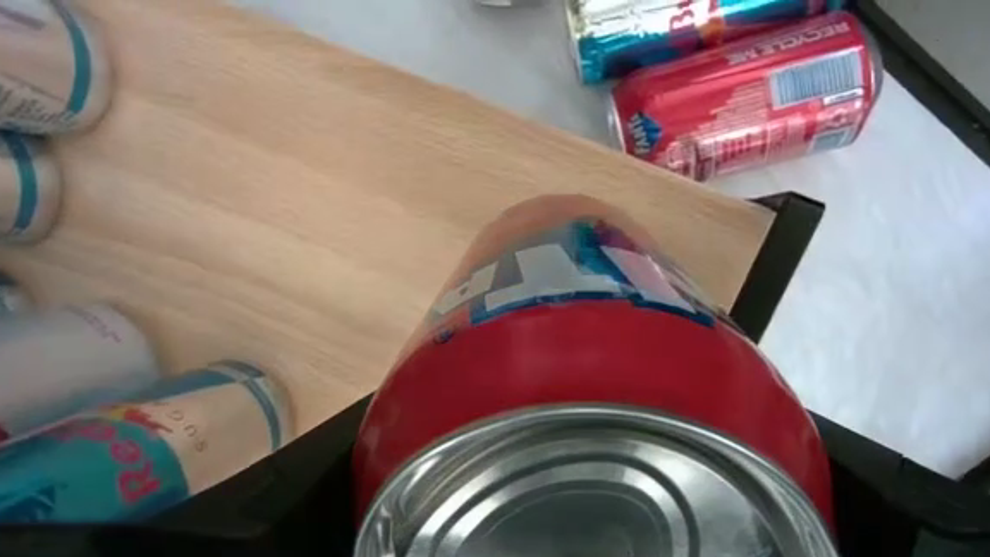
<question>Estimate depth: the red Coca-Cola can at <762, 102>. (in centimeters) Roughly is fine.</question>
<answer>Relative to the camera, the red Coca-Cola can at <762, 102> sits at a depth of 26 centimeters.</answer>
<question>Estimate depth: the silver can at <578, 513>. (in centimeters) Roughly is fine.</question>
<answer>Relative to the camera, the silver can at <578, 513> sits at a depth of 7 centimeters.</answer>
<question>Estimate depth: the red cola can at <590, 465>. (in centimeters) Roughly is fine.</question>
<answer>Relative to the camera, the red cola can at <590, 465> sits at a depth of 7 centimeters.</answer>
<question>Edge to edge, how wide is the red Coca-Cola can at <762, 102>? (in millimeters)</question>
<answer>For the red Coca-Cola can at <762, 102>, the width is 60 millimeters.</answer>
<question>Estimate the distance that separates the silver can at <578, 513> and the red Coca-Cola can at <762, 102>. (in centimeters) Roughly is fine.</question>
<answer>The red Coca-Cola can at <762, 102> lies at a distance from the silver can at <578, 513> of about 26 centimeters.</answer>
